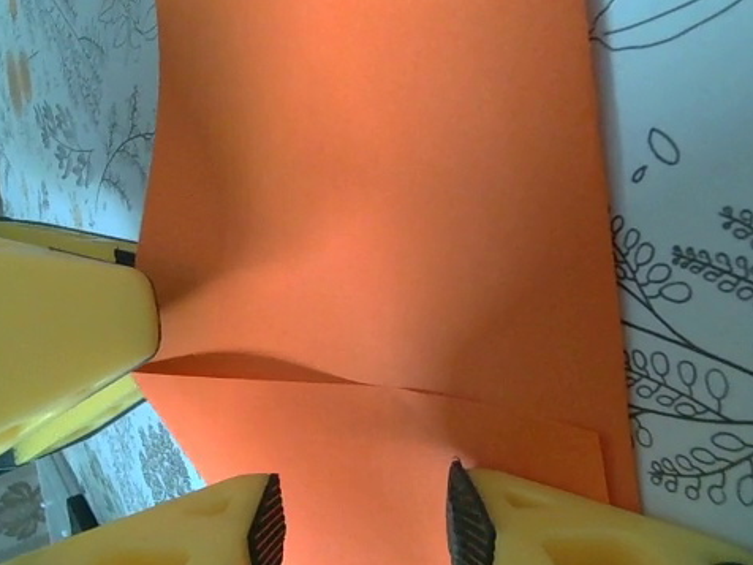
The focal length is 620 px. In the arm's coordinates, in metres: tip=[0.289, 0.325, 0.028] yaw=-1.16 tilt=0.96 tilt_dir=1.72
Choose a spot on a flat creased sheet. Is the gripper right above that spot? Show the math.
Flat creased sheet: at (374, 170)
Going straight down, the gripper lands at: (431, 471)
Error right in the image ~ -0.012 m
Error up in the image ~ 0.048 m
Image right, in the arm's axes = (cos(yaw), sin(yaw)) = (cos(-1.16), sin(-1.16)) = (0.399, -0.917)
Image up, in the arm's axes = (-sin(yaw), cos(yaw)) = (0.917, 0.399)
Move = error right * image right + error up * image up = -0.012 * (0.399, -0.917) + 0.048 * (0.917, 0.399) = (0.039, 0.030) m
Target = tip + move = (0.289, 0.325) + (0.039, 0.030) = (0.328, 0.355) m
Length of the move = sqrt(0.039**2 + 0.030**2) = 0.049 m
Lined up (within 0.02 m)? 0.049 >= 0.02, so no
